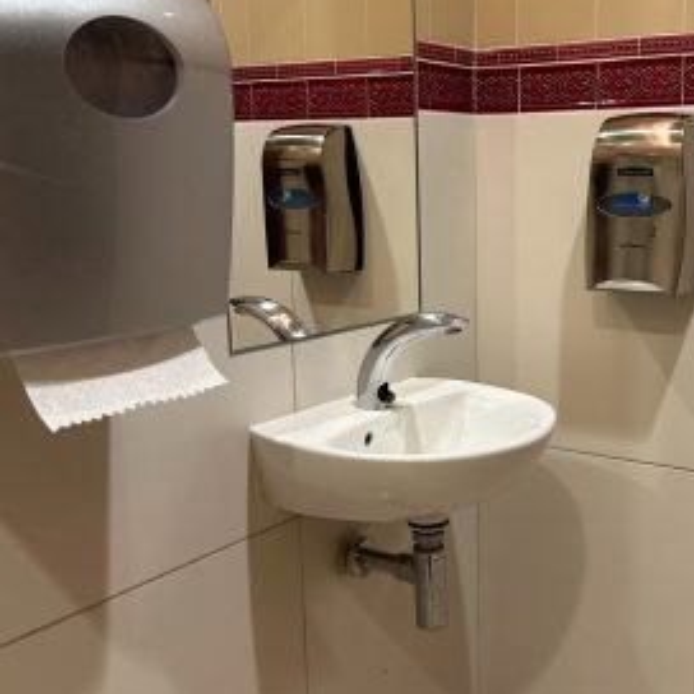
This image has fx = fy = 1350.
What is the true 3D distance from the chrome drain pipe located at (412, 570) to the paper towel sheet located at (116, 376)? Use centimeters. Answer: 63.3 cm
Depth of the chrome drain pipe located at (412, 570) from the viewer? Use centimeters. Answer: The depth is 188.3 cm.
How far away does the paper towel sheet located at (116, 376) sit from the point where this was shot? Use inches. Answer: I'd estimate 54.3 in.
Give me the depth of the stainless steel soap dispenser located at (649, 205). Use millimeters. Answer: 1871 mm or so.
